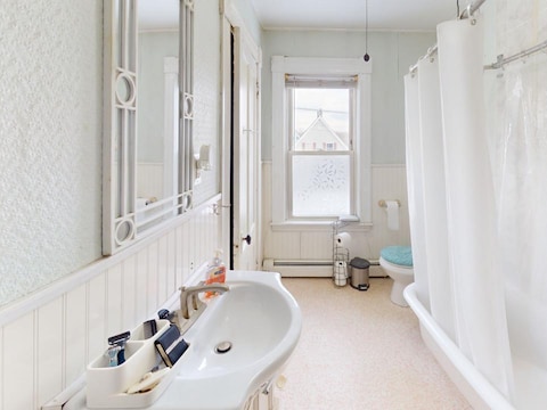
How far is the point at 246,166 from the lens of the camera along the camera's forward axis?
8.98 feet

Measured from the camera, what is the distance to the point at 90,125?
0.83 metres

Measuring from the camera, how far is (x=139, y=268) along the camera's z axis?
3.50ft

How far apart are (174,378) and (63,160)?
499 millimetres

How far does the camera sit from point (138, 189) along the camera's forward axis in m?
1.05

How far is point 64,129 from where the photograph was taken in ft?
2.45

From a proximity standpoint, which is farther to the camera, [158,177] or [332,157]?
[332,157]

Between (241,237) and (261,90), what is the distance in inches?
65.1

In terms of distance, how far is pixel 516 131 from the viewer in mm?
1819

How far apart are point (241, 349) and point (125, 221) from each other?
53 cm

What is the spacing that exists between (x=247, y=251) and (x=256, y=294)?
56.1 inches

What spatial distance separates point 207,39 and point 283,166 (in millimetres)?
1940

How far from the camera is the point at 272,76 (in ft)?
11.4

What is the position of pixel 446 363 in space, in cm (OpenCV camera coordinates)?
(73, 67, 146)

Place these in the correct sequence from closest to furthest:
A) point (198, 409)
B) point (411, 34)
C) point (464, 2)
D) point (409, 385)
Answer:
point (198, 409), point (409, 385), point (464, 2), point (411, 34)

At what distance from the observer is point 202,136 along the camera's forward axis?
1666mm

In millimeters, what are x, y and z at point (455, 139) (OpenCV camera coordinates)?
(659, -238, 1254)

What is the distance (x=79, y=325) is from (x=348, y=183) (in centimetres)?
314

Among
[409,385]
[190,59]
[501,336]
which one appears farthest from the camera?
[409,385]

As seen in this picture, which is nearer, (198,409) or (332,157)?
(198,409)

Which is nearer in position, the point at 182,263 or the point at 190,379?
the point at 190,379

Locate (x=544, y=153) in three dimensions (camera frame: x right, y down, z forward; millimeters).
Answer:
(1310, -252, 1634)

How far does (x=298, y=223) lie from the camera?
3.62m
